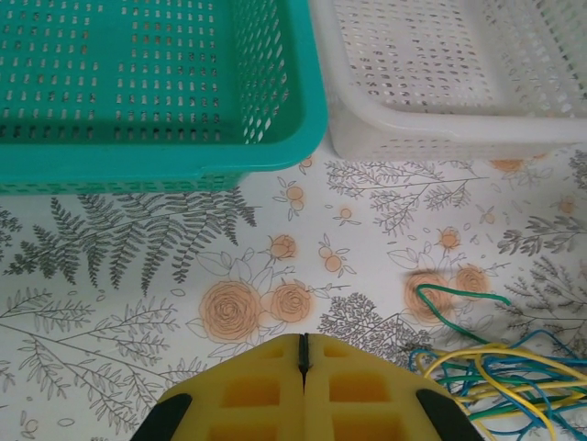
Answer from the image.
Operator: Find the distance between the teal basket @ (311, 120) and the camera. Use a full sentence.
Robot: The picture puts the teal basket @ (311, 120) at a depth of 173 mm.
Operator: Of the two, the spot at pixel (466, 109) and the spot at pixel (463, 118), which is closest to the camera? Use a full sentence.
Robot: Between the spot at pixel (466, 109) and the spot at pixel (463, 118), the lens is nearest to the spot at pixel (463, 118).
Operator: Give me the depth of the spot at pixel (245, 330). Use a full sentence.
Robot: Along the camera's viewing axis, the spot at pixel (245, 330) is 234 mm out.
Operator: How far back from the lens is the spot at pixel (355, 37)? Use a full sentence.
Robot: The estimated depth of the spot at pixel (355, 37) from the camera is 345 mm.
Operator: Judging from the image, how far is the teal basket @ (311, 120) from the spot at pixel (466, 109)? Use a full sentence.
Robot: The teal basket @ (311, 120) and the spot at pixel (466, 109) are 237 mm apart.
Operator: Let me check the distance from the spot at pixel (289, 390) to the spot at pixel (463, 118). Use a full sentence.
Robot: The spot at pixel (289, 390) and the spot at pixel (463, 118) are 183 mm apart.
